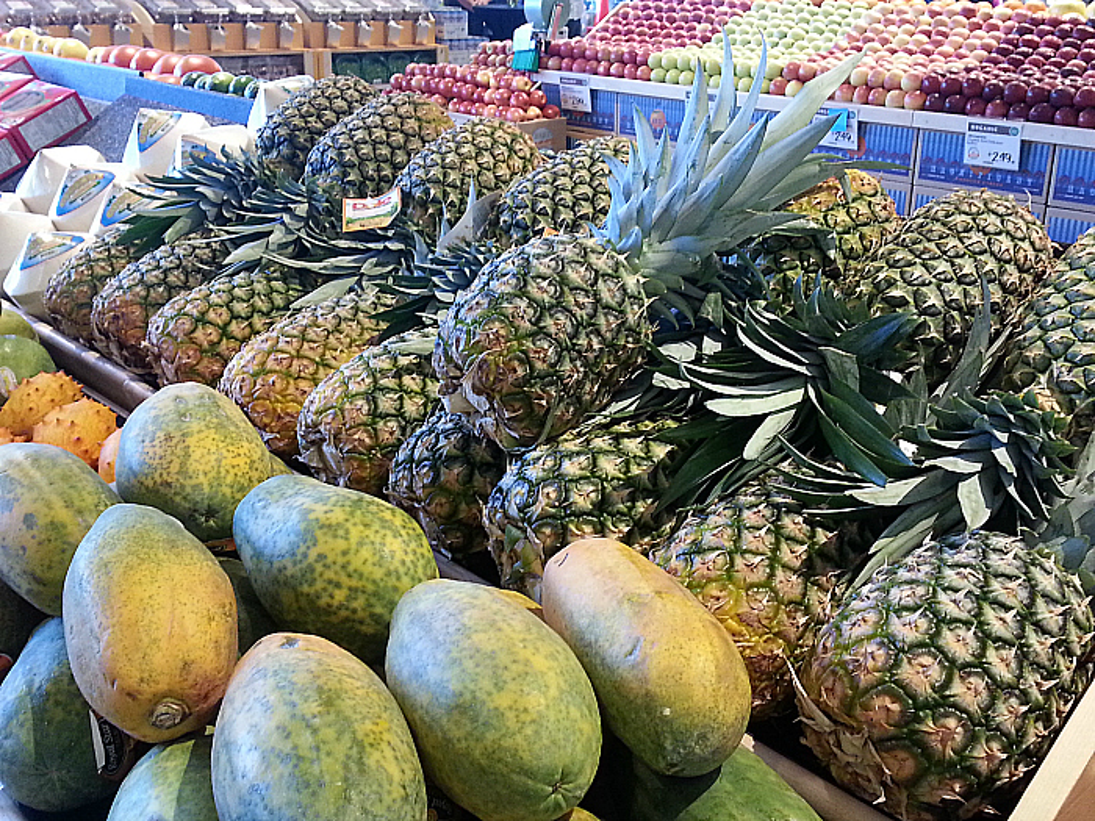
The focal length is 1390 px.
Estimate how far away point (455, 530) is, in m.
1.164
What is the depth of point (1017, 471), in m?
0.999
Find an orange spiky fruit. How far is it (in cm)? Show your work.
Pixel: (77, 429)
Edges: (35, 430), (116, 426)
Size in the image = √((116 - 35)² + (430 - 426)²) = 81 px
Real size ≈ 8.1 cm
Depth = focal length · real size / size in the image = 1390 · 8.1 / 81 = 139.0 cm
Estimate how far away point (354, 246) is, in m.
1.508
